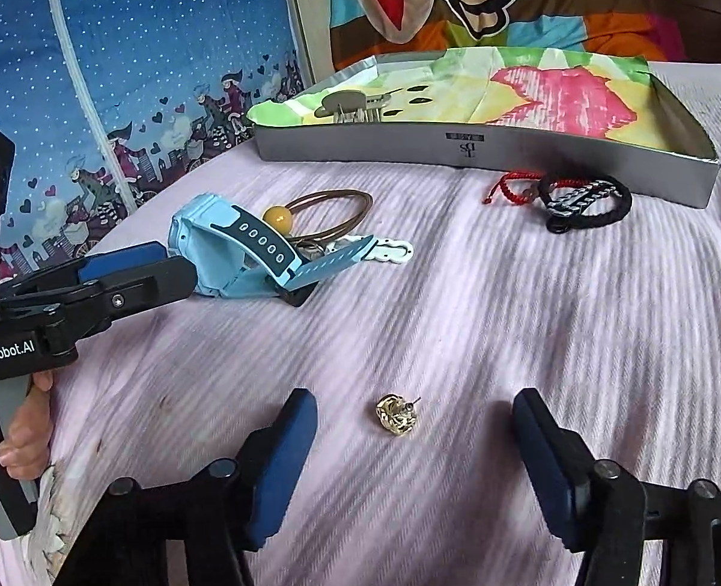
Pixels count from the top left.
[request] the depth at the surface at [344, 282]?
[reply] 17.1 centimetres
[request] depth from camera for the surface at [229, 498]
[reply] 6.8 centimetres
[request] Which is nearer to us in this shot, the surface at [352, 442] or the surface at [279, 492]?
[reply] the surface at [279, 492]
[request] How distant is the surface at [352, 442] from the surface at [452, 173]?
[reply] 16.9 centimetres
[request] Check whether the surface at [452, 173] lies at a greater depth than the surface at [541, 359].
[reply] yes
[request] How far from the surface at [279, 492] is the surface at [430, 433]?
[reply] 5.5 centimetres
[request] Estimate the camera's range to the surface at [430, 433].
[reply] 11.4 centimetres
